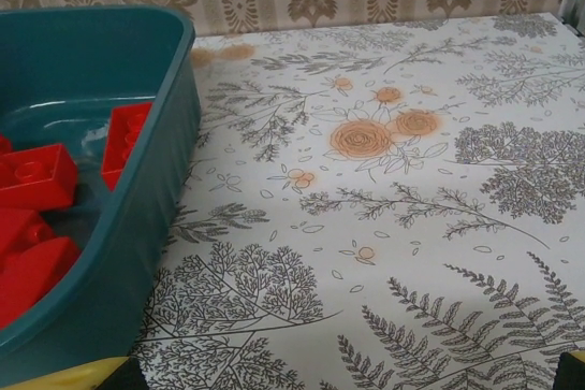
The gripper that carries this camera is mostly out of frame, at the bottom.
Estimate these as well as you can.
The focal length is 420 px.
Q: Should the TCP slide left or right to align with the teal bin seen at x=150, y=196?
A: For the teal bin seen at x=150, y=196, it's left.
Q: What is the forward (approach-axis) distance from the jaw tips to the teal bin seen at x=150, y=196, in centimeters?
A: Roughly 9.7 centimeters.
